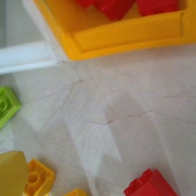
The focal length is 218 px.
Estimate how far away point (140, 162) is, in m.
0.21
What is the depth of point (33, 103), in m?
0.26
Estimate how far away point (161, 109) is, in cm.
20.3
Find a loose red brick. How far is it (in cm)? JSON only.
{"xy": [153, 195], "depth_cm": 16.9}
